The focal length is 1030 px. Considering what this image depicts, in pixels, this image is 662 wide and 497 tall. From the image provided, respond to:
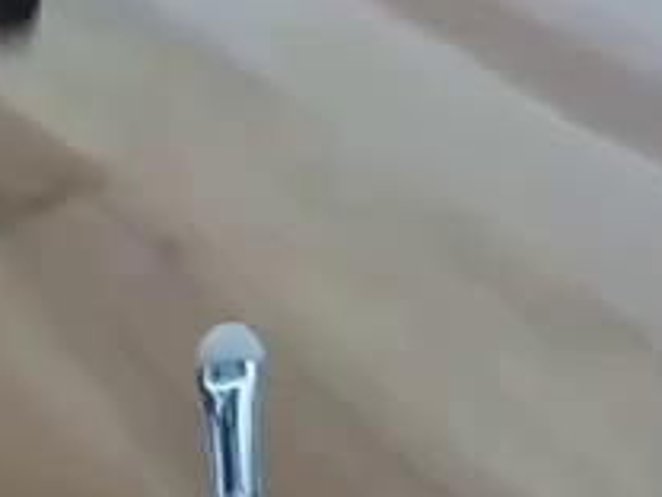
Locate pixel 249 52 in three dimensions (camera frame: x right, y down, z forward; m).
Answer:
(-0.021, -0.046, 0.255)

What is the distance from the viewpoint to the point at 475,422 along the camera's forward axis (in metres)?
0.178

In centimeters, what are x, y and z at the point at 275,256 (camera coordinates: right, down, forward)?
(-1.1, 0.2, 20.3)

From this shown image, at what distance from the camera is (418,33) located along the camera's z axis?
0.873 ft

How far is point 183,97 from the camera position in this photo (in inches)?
9.44

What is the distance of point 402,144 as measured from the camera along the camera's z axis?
0.764ft

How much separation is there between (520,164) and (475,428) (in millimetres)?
74

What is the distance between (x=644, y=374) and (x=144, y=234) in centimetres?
9.5

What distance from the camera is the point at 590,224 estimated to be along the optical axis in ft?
0.715

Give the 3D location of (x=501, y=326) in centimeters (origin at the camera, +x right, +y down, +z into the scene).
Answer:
(3.0, 1.5, 19.5)

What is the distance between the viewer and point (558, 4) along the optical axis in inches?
11.04

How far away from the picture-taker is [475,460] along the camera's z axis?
0.563ft

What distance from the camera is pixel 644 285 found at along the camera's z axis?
207mm

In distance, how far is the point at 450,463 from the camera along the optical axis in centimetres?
17.1

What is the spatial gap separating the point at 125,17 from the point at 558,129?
0.107 meters
